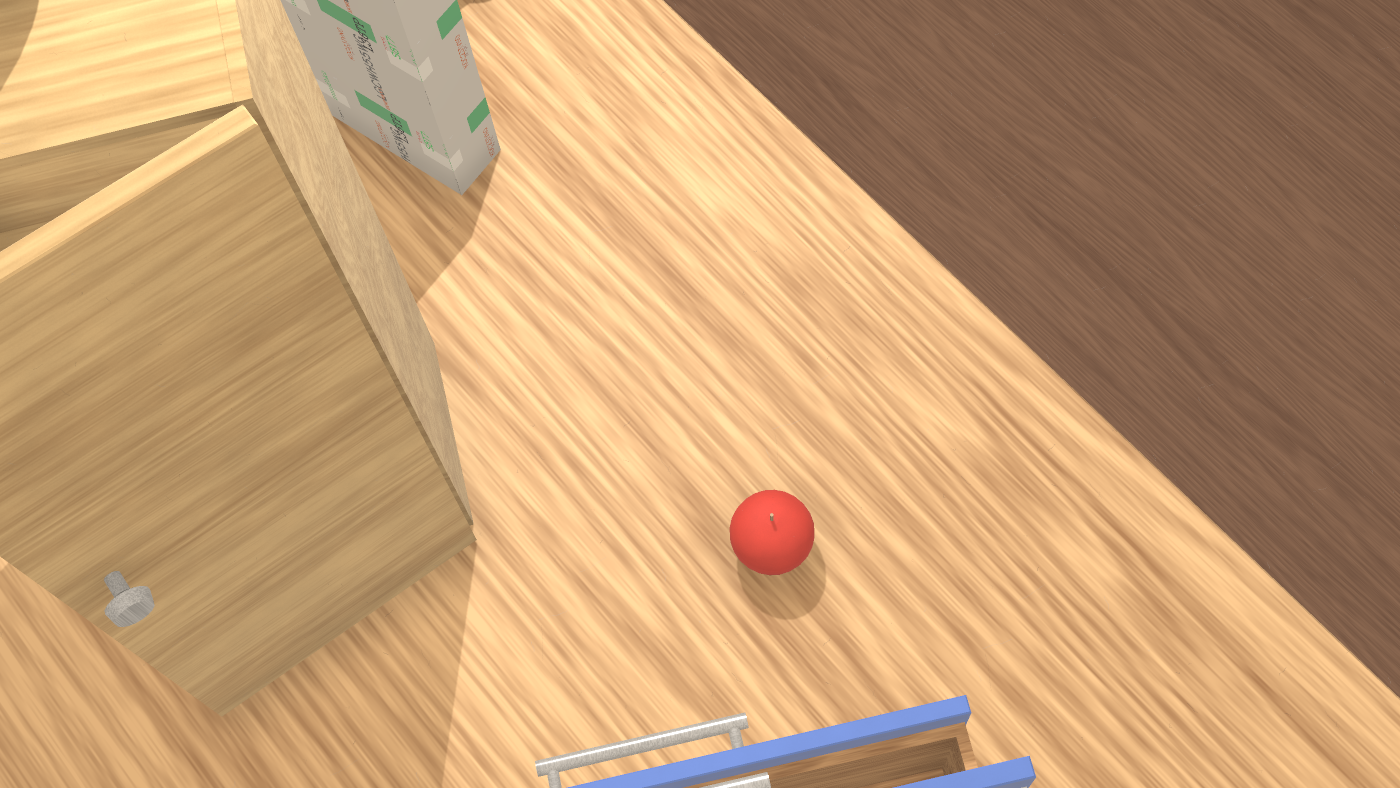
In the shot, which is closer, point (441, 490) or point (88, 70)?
point (88, 70)

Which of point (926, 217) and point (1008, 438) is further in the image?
point (926, 217)

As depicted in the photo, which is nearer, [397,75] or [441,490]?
[441,490]

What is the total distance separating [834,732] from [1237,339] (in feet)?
3.959

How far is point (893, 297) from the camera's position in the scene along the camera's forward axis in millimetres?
1342

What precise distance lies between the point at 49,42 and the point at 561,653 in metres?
0.621

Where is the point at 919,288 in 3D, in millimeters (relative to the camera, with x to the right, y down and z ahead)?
(177, -85, 1344)

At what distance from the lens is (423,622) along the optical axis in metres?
1.251

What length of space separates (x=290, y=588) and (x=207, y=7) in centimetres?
48.0

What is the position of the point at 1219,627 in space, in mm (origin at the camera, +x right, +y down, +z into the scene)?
(380, 171, 1222)

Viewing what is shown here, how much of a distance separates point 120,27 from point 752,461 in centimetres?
64.6

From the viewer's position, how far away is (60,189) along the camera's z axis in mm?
1036

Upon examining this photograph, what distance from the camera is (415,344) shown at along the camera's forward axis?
1190 mm

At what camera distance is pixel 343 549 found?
3.730 feet

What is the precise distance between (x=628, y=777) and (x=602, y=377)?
37.4 centimetres

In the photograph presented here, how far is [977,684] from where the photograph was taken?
1213 millimetres

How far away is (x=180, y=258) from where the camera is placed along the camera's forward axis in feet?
2.564

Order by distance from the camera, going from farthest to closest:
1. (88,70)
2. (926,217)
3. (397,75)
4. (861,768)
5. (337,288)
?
(926,217) > (397,75) > (861,768) > (337,288) > (88,70)

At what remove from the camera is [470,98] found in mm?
1321

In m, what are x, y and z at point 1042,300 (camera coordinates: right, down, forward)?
(0.433, -0.118, 2.111)

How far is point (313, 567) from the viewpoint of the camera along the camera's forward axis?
112.9 cm

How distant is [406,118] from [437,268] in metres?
0.125

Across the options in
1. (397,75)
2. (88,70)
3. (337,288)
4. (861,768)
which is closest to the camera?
(88,70)
